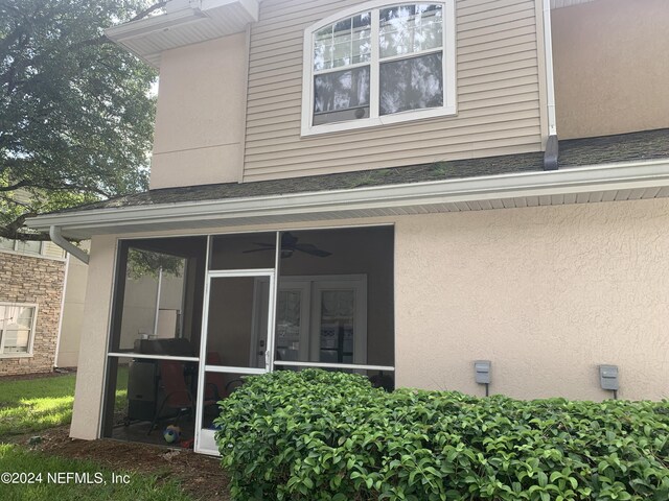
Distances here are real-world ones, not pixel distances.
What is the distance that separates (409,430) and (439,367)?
2.21 metres

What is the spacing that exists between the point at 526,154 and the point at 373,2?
290 cm

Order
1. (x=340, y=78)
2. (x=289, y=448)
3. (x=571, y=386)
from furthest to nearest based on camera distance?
(x=340, y=78)
(x=571, y=386)
(x=289, y=448)

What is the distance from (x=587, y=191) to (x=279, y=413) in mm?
3035

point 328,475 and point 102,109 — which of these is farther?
point 102,109

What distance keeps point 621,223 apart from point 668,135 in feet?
5.72

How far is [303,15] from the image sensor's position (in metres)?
6.73

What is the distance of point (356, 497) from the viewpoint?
8.45ft

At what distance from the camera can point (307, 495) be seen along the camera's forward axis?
2.64 m

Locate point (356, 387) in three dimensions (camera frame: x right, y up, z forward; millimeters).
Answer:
(176, -1075, 3754)

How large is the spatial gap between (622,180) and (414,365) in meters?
2.53

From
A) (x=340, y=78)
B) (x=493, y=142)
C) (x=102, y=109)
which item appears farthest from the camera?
(x=102, y=109)

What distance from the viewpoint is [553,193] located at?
4105 millimetres

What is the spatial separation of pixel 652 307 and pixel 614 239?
0.67 metres

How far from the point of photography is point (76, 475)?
4.90 m

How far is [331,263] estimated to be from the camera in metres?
8.66

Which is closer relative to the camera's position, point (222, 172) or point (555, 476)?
point (555, 476)

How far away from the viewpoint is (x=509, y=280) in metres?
4.72

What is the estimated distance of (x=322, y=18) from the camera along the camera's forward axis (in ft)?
21.6

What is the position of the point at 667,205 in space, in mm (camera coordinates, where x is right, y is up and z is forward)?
(2954, 403, 4258)

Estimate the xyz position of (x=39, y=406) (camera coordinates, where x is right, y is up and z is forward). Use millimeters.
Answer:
(-5399, -2857, 8773)

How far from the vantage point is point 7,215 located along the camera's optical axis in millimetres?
11805

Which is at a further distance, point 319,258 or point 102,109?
point 102,109
